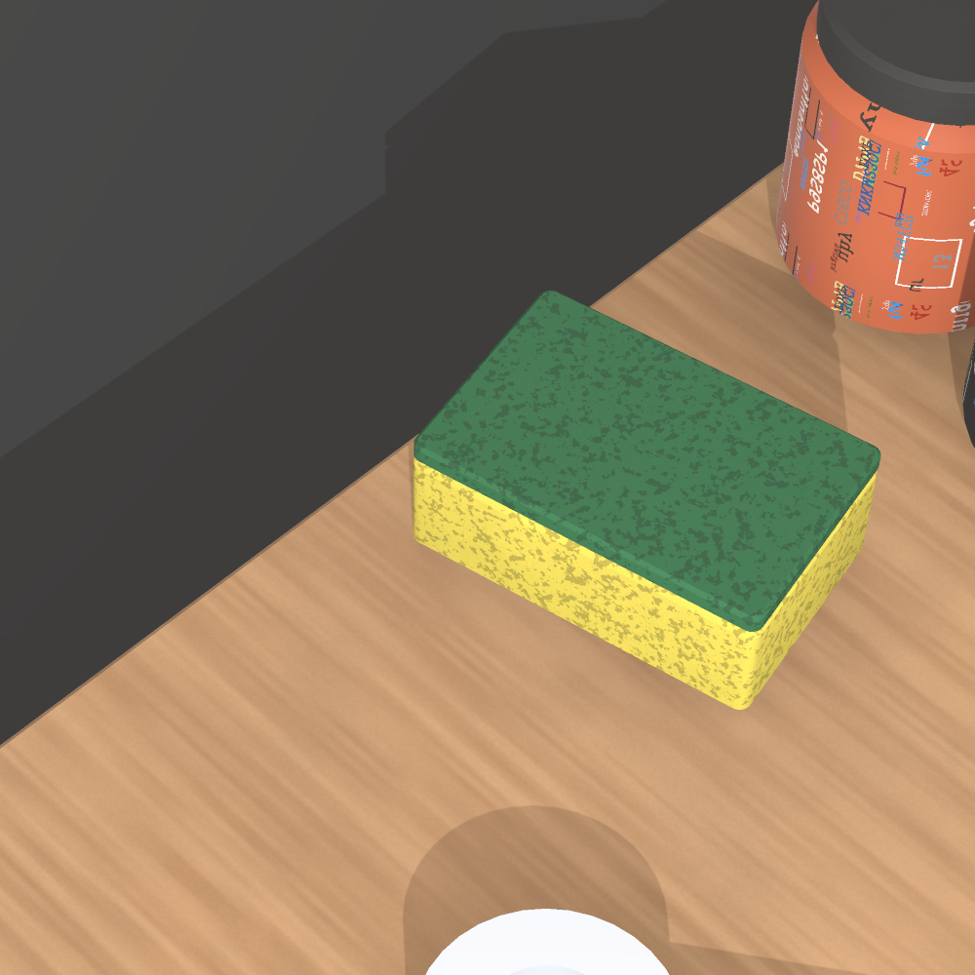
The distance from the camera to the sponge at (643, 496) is 27.8 inches.
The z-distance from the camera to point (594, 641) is 28.7 inches.
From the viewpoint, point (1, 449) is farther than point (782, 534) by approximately 6.2 inches.
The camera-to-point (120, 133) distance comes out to 31.9 inches.
